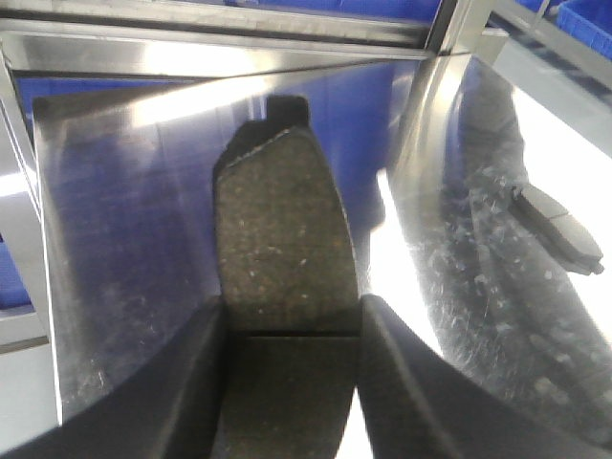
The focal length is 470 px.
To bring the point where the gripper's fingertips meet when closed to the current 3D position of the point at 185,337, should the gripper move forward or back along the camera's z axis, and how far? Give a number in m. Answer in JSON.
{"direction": "back", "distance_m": 0.027}

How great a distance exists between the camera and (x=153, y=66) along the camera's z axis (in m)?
0.545

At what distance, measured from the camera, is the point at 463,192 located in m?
0.494

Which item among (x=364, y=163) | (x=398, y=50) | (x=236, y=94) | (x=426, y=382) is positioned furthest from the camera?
(x=398, y=50)

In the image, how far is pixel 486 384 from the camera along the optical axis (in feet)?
1.118

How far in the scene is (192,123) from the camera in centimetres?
51.1

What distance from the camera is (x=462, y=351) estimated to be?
358mm

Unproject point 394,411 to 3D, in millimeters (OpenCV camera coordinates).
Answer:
(18, 37, 88)

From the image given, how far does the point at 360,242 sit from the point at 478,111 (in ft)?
1.014

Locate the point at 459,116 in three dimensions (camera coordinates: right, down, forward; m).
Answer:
(0.207, -0.116, 0.603)

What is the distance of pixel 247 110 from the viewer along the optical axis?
54.4 cm

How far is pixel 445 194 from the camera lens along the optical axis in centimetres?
48.7

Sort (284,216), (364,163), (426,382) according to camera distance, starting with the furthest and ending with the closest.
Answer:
(364,163)
(284,216)
(426,382)

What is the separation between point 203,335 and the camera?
9.4 centimetres

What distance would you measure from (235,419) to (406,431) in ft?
0.176

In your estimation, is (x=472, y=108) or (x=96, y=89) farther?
(x=472, y=108)

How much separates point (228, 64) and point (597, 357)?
47.9 cm

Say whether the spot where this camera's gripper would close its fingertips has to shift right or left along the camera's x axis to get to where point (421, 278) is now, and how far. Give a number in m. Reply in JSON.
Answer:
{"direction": "right", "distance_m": 0.106}

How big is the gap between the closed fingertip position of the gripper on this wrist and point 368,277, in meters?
0.282

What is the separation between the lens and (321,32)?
658 millimetres

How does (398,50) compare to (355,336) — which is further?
(398,50)

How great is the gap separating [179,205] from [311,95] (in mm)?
247

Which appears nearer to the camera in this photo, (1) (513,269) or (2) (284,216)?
(2) (284,216)

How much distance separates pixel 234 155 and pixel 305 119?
19 mm

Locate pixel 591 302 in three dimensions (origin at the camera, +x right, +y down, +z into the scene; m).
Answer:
(0.253, 0.081, 0.410)

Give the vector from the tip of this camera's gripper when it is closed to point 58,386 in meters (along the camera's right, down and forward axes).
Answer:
(-0.149, 0.082, 0.179)
